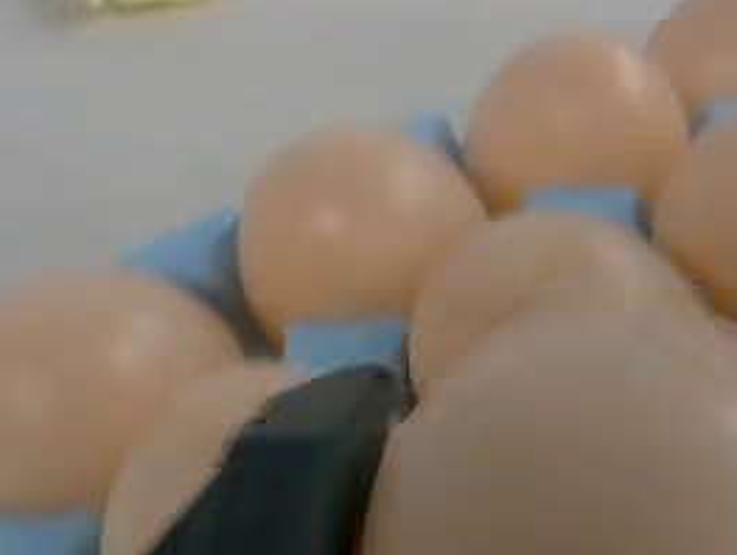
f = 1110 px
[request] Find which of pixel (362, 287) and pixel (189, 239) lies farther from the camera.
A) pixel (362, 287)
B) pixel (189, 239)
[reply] B) pixel (189, 239)
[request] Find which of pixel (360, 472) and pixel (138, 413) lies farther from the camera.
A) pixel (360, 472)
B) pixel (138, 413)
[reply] B) pixel (138, 413)
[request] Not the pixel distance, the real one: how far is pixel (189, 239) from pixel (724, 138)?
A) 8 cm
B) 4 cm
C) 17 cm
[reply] A) 8 cm
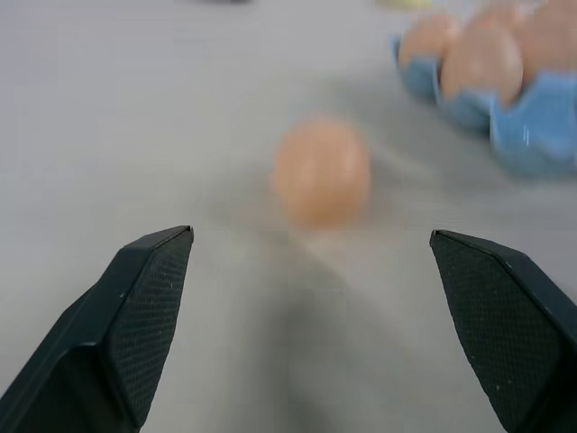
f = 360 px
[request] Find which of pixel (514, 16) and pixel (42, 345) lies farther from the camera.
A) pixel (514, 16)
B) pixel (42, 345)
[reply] A) pixel (514, 16)
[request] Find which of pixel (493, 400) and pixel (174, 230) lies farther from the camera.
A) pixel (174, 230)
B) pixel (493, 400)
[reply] A) pixel (174, 230)
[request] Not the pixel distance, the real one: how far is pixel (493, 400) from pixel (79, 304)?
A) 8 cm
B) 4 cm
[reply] A) 8 cm
